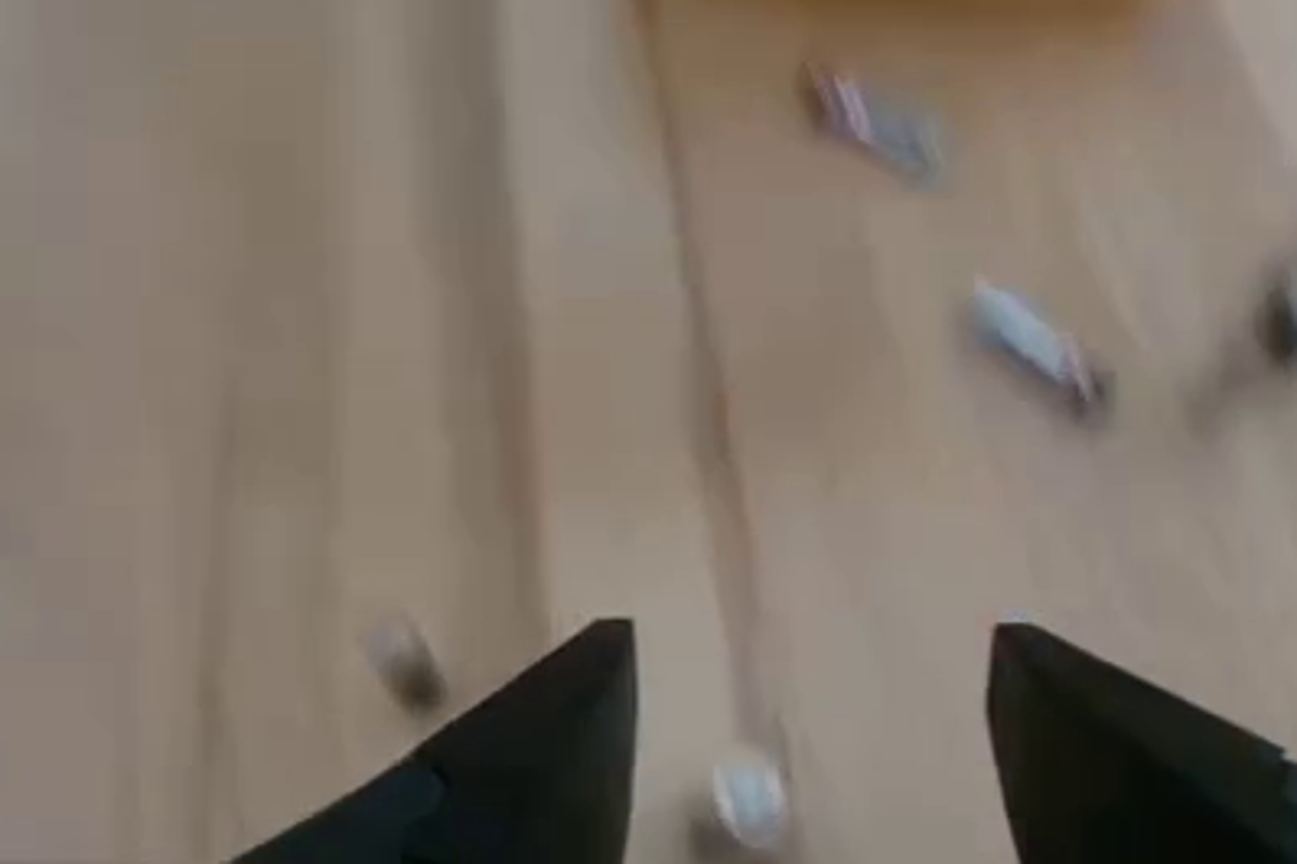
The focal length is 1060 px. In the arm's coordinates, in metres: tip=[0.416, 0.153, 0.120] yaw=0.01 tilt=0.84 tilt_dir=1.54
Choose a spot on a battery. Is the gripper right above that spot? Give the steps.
Battery: pixel (744, 803)
Spot straight below the gripper: (751, 835)
Gap right in the image ≈ -0.001 m
Gap up in the image ≈ 0.007 m
Image right, in the arm's axes = (cos(yaw), sin(yaw)) = (cos(0.01), sin(0.01)) = (1.000, 0.010)
Image up, in the arm's axes = (-sin(yaw), cos(yaw)) = (-0.010, 1.000)
Move = gap right × image right + gap up × image up = -0.001 × (1.000, 0.010) + 0.007 × (-0.010, 1.000) = (-0.001, 0.007) m
Goal = tip + move = (0.416, 0.153) + (-0.001, 0.007) = (0.415, 0.160) m
Distance to move = √((-0.001)² + 0.007²) = 0.007 m
Lined up (within 0.02 m)? 0.007 < 0.02, so yes
